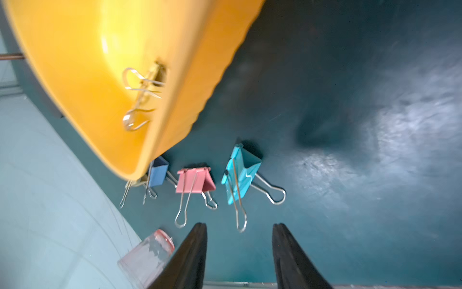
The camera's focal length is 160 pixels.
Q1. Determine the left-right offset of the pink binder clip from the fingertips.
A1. left: 4.8 cm

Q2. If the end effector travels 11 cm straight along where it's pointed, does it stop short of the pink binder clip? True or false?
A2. false

